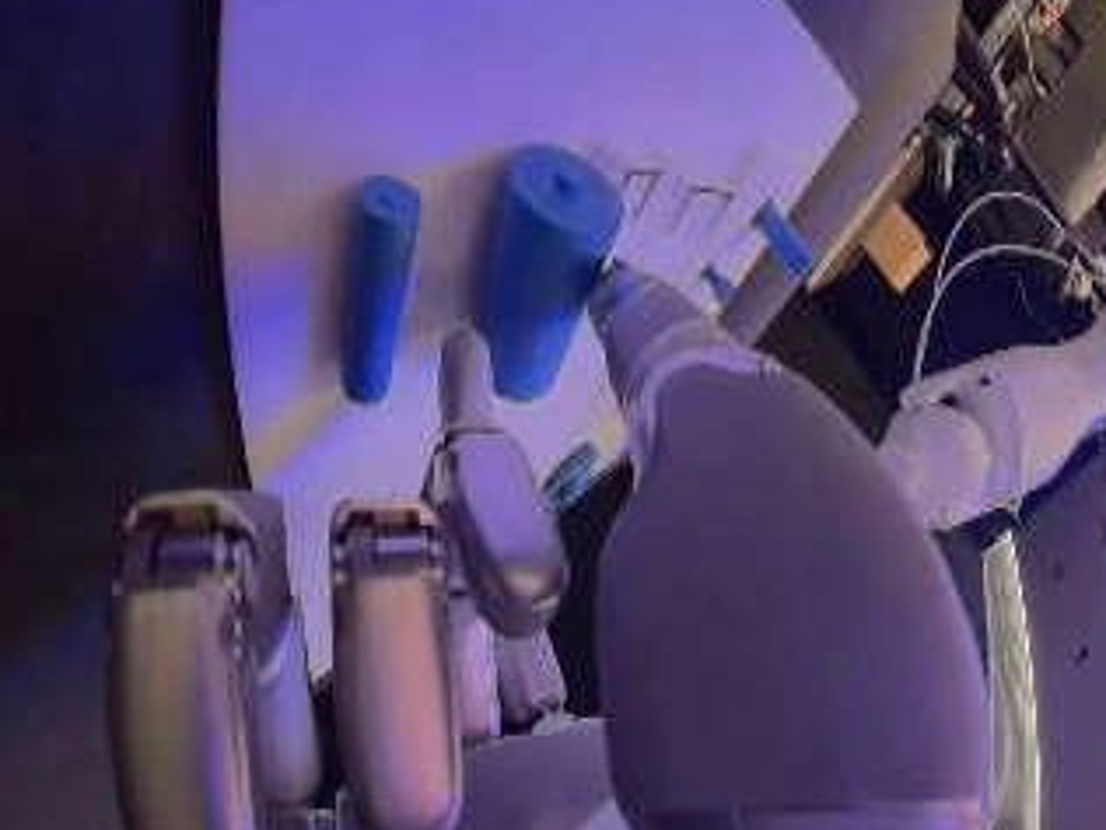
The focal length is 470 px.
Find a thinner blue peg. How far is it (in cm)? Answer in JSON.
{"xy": [379, 285], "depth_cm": 9.5}
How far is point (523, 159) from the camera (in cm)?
11.6
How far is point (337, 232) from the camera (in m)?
0.096
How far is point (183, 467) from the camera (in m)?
0.104
